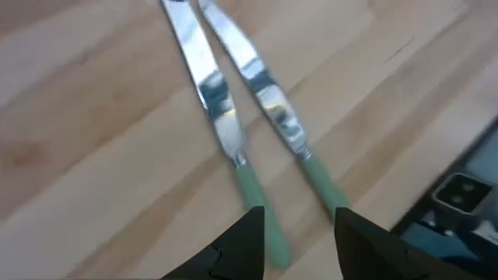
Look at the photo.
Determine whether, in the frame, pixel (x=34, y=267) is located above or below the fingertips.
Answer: below
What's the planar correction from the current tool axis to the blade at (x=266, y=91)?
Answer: left: 16 millimeters / up: 35 millimeters
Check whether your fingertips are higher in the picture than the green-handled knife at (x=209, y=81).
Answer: no
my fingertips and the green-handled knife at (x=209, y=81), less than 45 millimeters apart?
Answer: no
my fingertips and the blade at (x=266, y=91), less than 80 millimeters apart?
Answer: no
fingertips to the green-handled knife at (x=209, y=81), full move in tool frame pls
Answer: left: 49 millimeters / up: 43 millimeters / forward: 89 millimeters
